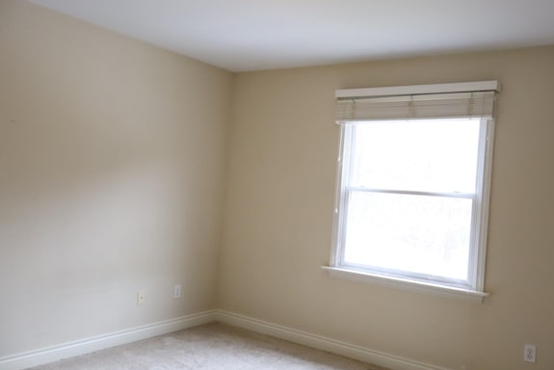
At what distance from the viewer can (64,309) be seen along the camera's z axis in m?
3.29

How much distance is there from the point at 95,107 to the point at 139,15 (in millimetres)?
748

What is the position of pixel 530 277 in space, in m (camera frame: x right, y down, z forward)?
(1.64, 0.60, 3.04)

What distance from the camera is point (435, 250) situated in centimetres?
344

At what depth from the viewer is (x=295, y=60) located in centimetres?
391

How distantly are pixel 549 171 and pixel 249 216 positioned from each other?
2.47 metres

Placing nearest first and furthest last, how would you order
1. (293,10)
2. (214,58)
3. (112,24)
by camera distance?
(293,10)
(112,24)
(214,58)

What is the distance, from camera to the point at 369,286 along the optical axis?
3.66m

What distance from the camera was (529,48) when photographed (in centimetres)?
312

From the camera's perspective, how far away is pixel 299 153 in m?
4.10

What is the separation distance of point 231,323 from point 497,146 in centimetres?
274

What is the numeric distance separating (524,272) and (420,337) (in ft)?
2.85

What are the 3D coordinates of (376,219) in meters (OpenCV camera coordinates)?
(0.78, 0.27, 3.71)

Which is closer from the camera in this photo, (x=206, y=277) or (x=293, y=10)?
(x=293, y=10)

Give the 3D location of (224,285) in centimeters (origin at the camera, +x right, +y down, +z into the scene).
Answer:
(-50, 96, 450)

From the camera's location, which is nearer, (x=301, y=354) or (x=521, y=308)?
(x=521, y=308)

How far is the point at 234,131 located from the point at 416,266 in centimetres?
210

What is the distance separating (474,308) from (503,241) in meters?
0.50

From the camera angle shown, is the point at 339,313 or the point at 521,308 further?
the point at 339,313

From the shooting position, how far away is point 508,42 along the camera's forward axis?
3071 millimetres

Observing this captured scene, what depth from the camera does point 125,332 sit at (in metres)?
3.68

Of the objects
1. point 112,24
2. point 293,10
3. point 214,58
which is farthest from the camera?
point 214,58

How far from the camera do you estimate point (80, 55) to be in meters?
3.31
